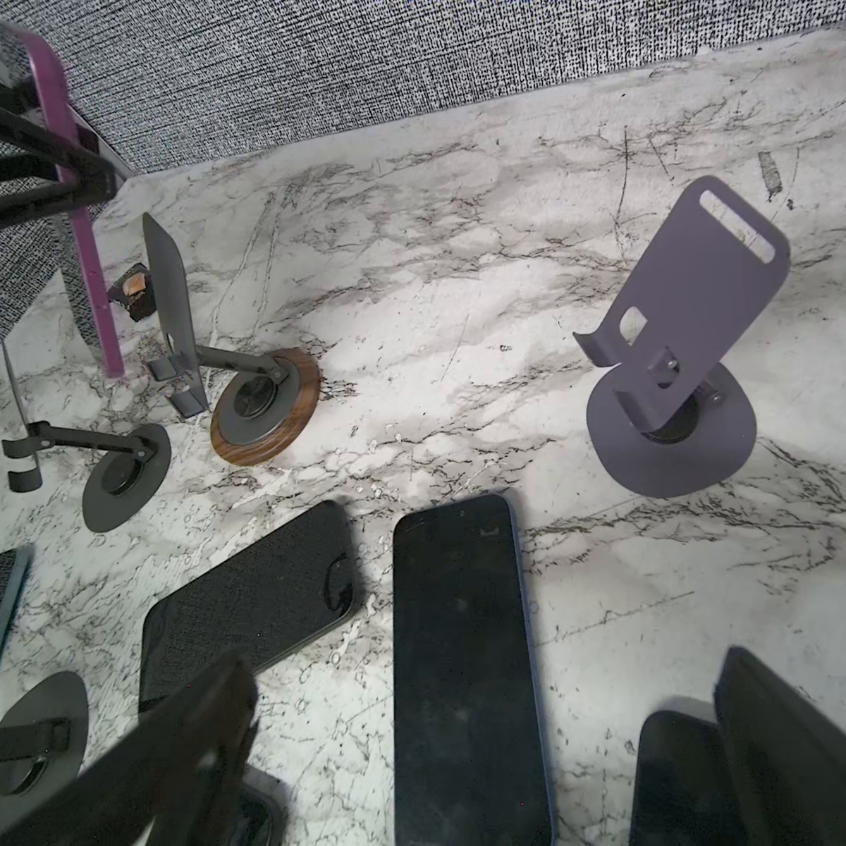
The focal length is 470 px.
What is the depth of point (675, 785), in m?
0.184
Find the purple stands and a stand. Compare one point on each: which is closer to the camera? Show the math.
Purple stands: pixel (702, 271), depth ≈ 18.8 cm
Stand: pixel (260, 405), depth ≈ 36.5 cm
Depths: 18.8 < 36.5
Answer: purple stands
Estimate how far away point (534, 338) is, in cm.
32.6
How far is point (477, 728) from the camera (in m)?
0.215
